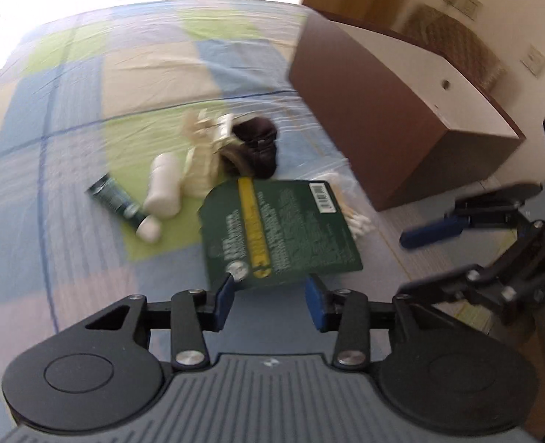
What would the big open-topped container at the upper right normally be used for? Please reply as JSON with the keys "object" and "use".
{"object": "open box", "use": "holding and storing things"}
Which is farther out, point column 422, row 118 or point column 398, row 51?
Point column 398, row 51.
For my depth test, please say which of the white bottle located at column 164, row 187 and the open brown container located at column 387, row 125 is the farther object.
The open brown container.
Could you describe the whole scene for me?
A small cluster of items, including a dark green flat object with a yellow stripe, sits on a surface with blue, green and pale patches. A large open brown box stands at the upper right. Black gripper parts reach in from the bottom and the right side.
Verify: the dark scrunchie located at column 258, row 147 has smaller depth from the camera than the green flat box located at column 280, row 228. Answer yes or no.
No.
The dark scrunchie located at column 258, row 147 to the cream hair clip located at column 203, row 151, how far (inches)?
Around 2.0 inches.
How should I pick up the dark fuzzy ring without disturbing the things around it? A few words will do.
Pinch it gently, lift straight up.
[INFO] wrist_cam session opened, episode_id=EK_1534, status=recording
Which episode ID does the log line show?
The log line shows the episode ID EK_1534.
